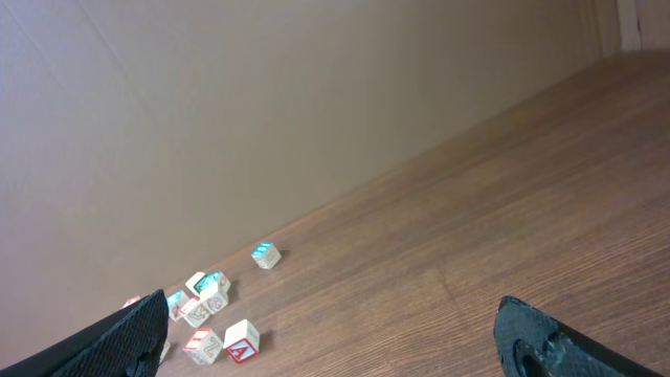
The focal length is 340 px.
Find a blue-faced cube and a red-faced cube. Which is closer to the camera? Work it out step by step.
Blue-faced cube: pixel (266, 256), depth ≈ 54.0 cm
Red-faced cube: pixel (243, 338), depth ≈ 37.6 cm
Compare the depths: 37.6 < 54.0
Closer: red-faced cube
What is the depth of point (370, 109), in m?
0.59
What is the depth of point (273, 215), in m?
0.65
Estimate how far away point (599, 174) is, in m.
0.36
